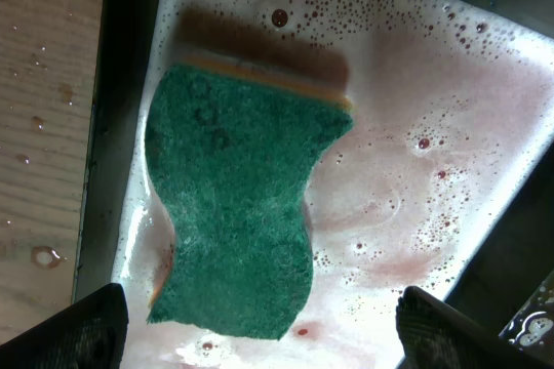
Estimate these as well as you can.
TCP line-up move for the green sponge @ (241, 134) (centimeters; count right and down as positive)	-0.7, -3.5
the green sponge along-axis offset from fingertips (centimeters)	4.7
